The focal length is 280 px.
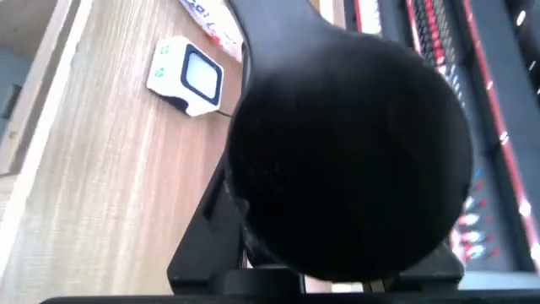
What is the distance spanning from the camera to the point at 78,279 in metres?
0.320

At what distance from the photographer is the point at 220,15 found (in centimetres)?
55.8

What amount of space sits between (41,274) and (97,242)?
0.207 feet

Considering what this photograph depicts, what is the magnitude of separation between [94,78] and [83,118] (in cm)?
6.0

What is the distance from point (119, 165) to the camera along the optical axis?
38.7 cm

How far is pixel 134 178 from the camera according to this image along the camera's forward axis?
40.8 cm

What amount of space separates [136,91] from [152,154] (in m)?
0.101

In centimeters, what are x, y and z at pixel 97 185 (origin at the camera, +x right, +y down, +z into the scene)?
(-22.2, 4.7, 35.4)

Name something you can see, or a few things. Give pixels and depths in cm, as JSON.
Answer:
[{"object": "scanner", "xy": [187, 76], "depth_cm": 46.3}]

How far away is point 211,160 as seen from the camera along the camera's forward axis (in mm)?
593

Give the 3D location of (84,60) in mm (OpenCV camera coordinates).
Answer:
(-242, -116, 359)

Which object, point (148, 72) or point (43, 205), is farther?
point (148, 72)

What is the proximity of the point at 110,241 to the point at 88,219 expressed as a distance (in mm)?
43

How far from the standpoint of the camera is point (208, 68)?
506 millimetres

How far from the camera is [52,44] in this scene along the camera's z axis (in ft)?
1.404

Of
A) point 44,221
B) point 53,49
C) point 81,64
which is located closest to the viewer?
point 44,221

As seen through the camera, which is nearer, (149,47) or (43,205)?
(43,205)

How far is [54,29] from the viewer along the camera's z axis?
0.445 m
